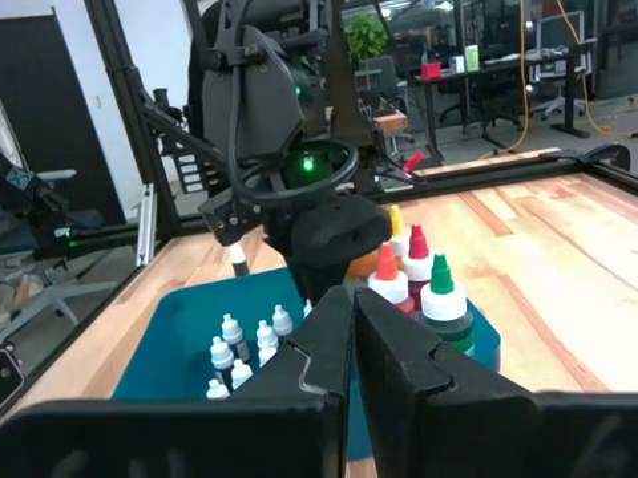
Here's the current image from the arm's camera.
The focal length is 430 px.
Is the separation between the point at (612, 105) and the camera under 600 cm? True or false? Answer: true
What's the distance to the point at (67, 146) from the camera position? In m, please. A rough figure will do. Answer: Measured from the camera, the point at (67, 146) is 2.55 m away.
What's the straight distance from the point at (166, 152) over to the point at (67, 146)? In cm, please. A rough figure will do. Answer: Between the point at (166, 152) and the point at (67, 146), the distance is 216 cm.
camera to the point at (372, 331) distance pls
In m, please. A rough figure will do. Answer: The point at (372, 331) is at a depth of 0.08 m.
